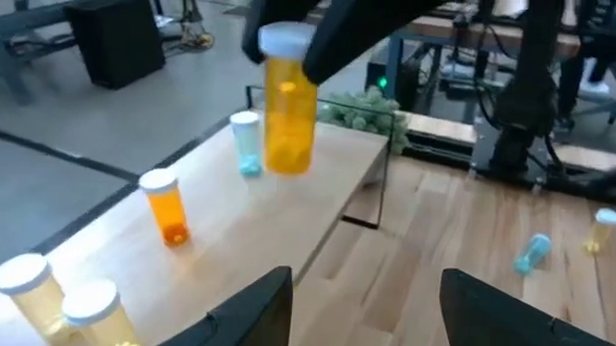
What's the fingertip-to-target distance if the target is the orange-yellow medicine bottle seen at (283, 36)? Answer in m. 0.095
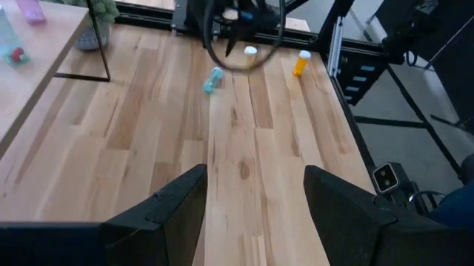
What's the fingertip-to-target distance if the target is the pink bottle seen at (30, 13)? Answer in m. 0.411
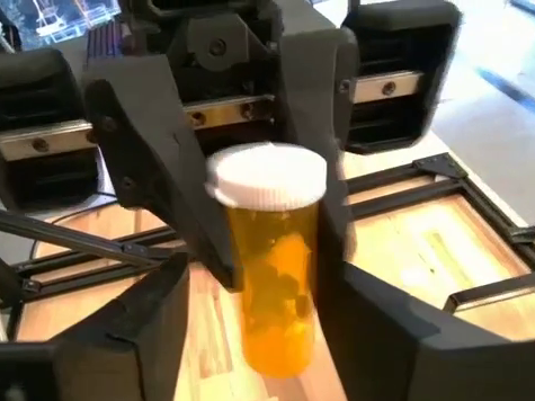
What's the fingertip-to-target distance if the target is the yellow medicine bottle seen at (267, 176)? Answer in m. 0.032
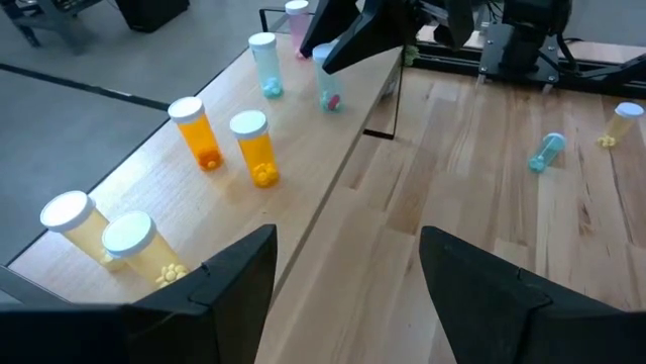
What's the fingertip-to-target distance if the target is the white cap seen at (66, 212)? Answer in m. 0.181
